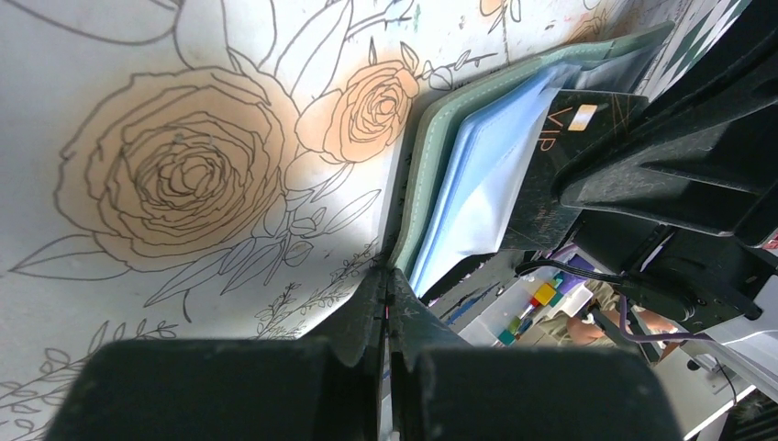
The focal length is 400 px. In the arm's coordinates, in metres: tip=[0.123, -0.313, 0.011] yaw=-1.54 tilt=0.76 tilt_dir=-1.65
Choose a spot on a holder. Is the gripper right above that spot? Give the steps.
Holder: at (429, 157)
Going straight down, the gripper lands at: (380, 269)
Offset right in the picture ≈ 0.016 m
Offset up in the picture ≈ 0.053 m
Picture right, in the arm's axes = (cos(yaw), sin(yaw)) = (cos(-1.54), sin(-1.54)) = (0.031, -1.000)
Picture up, in the arm's axes = (-sin(yaw), cos(yaw)) = (1.000, 0.031)
Move = offset right × picture right + offset up × picture up = 0.016 × (0.031, -1.000) + 0.053 × (1.000, 0.031) = (0.053, -0.014) m
New position = tip + move = (0.123, -0.313) + (0.053, -0.014) = (0.176, -0.327) m
Distance to move = √(0.053² + (-0.014)²) = 0.055 m
Lined up (within 0.02 m)? 0.055 ≥ 0.02, so no
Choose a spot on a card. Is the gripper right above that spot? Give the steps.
Card: at (561, 138)
Going straight down, the gripper lands at: (380, 269)
Offset right in the picture ≈ 0.088 m
Offset up in the picture ≈ 0.022 m
Picture right, in the arm's axes = (cos(yaw), sin(yaw)) = (cos(-1.54), sin(-1.54)) = (0.031, -1.000)
Picture up, in the arm's axes = (-sin(yaw), cos(yaw)) = (1.000, 0.031)
Move = offset right × picture right + offset up × picture up = 0.088 × (0.031, -1.000) + 0.022 × (1.000, 0.031) = (0.025, -0.087) m
New position = tip + move = (0.123, -0.313) + (0.025, -0.087) = (0.148, -0.400) m
Distance to move = √(0.025² + (-0.087)²) = 0.091 m
Lined up (within 0.02 m)? 0.091 ≥ 0.02, so no
